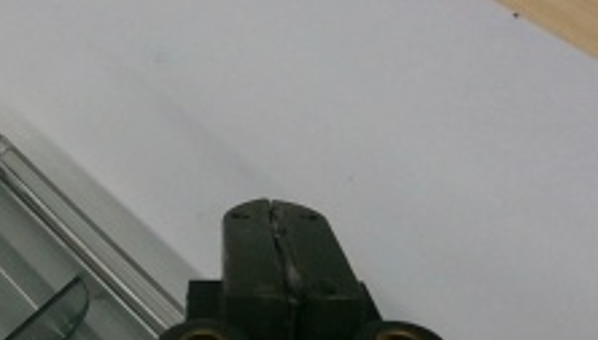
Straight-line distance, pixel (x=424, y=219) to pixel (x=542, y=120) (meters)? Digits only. 0.060
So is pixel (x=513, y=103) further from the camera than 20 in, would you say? No
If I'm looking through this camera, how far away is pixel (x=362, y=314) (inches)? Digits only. 3.1
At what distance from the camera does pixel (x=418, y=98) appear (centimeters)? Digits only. 20.7
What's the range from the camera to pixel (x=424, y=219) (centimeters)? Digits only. 18.2
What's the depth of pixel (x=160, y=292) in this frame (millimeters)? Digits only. 157
